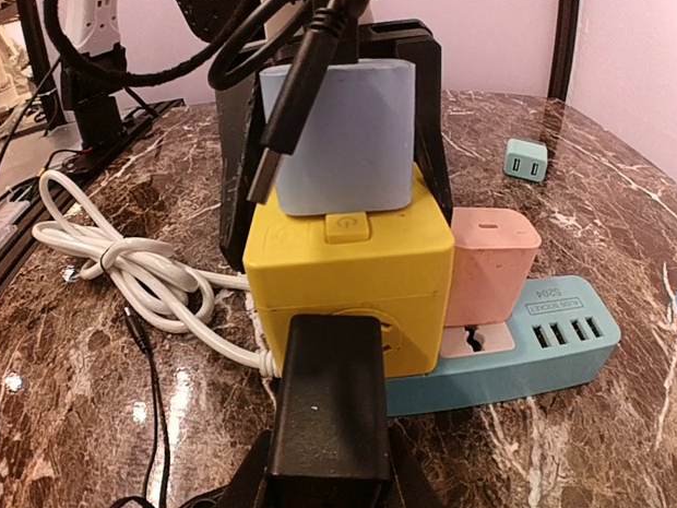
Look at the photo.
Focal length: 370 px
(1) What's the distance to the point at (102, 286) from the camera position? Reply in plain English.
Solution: The z-distance from the camera to the point at (102, 286) is 9 in.
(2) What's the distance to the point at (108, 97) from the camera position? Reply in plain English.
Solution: The z-distance from the camera to the point at (108, 97) is 16 in.
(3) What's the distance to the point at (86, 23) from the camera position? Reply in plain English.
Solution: The z-distance from the camera to the point at (86, 23) is 12 in.
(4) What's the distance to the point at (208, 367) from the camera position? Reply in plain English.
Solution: The z-distance from the camera to the point at (208, 367) is 7 in.
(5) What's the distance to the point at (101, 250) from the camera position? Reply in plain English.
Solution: The z-distance from the camera to the point at (101, 250) is 8 in.
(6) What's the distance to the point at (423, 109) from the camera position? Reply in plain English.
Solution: The z-distance from the camera to the point at (423, 109) is 5 in.
